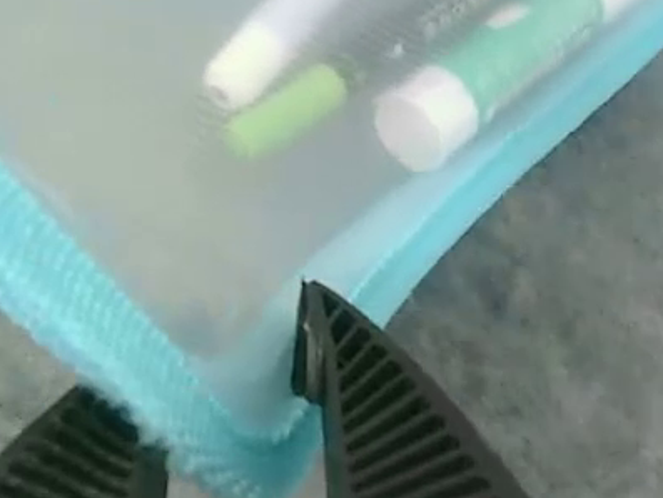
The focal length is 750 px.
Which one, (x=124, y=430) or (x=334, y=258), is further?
(x=334, y=258)

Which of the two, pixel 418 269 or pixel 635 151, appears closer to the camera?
pixel 418 269

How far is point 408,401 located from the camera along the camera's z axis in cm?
10.3

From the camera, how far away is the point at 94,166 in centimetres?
14.1

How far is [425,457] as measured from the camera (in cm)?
9.6

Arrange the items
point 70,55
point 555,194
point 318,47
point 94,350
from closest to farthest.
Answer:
point 94,350 < point 70,55 < point 318,47 < point 555,194

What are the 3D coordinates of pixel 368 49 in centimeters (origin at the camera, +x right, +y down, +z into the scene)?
(0.9, -4.6, 17.3)

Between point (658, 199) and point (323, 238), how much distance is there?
0.309ft

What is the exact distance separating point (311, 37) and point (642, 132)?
0.10 metres

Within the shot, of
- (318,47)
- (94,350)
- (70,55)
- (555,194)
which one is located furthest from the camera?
(555,194)

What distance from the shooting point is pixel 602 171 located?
0.20 metres

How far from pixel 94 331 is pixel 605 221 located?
5.63 inches

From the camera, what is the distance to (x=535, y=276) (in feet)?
0.63

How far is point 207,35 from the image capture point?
153 mm

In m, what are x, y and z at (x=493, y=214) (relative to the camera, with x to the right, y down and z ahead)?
(0.041, -0.009, 0.191)

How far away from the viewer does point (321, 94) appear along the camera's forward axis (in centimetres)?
16.8

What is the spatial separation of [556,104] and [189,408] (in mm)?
127

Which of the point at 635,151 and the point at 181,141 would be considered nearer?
the point at 181,141

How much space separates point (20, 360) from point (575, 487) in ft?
0.45

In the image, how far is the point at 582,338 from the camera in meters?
0.19

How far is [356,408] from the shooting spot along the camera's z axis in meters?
0.10

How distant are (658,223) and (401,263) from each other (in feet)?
0.24

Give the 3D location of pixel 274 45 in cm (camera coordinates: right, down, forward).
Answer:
(-1.2, -4.4, 16.1)
